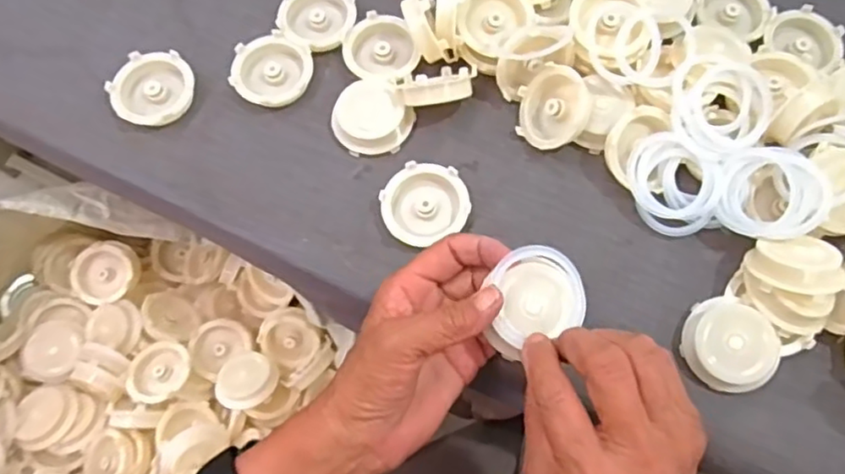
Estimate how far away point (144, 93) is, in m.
0.459
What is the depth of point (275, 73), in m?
0.466
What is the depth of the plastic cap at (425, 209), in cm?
43.5
